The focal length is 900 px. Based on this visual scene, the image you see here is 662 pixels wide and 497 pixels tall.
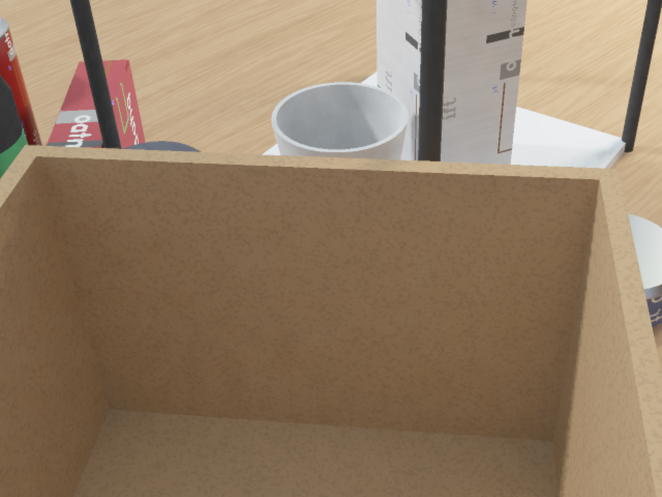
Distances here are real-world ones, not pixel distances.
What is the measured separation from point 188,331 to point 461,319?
0.138m

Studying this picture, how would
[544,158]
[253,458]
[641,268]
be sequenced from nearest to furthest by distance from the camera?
[253,458], [641,268], [544,158]

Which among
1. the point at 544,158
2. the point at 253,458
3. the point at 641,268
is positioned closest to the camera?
the point at 253,458

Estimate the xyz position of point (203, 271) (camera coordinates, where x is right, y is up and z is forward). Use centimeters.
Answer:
(-6.1, -1.1, 42.9)

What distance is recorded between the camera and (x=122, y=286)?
17.42 inches

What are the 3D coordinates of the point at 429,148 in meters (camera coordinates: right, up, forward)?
(0.044, 0.044, 0.399)

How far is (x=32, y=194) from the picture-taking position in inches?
15.65

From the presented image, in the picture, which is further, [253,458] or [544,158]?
[544,158]

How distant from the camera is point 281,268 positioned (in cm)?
42.2

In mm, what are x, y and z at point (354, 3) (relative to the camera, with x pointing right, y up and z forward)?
(24, 251, 924)

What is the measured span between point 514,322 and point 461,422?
77mm

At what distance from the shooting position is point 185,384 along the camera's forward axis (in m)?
0.482

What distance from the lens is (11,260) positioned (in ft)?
1.253

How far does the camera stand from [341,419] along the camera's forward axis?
0.484 m

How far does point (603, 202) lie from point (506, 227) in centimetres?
4.7

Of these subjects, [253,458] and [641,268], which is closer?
[253,458]

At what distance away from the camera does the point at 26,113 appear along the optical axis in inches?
24.83

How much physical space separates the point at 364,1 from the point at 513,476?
0.602 metres

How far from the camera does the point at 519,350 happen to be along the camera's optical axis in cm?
43.5

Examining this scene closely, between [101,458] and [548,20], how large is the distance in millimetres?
619

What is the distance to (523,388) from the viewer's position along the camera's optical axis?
45.1 centimetres

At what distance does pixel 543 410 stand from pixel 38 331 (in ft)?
0.821
